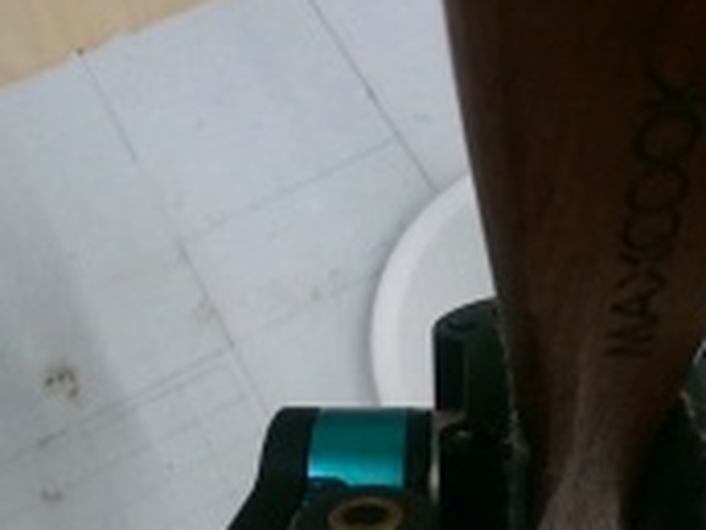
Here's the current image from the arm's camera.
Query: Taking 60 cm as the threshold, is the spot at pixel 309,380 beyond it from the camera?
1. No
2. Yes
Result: 1.
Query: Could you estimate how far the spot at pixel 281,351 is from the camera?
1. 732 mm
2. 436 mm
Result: 2.
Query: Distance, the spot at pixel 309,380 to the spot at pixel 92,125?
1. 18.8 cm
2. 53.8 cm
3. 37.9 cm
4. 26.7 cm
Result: 1.
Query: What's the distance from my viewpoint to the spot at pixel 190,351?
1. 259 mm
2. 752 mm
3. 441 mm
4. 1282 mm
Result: 3.
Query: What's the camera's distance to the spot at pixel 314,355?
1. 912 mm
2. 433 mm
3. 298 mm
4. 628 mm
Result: 2.
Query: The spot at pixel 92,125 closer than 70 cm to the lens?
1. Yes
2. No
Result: 1.
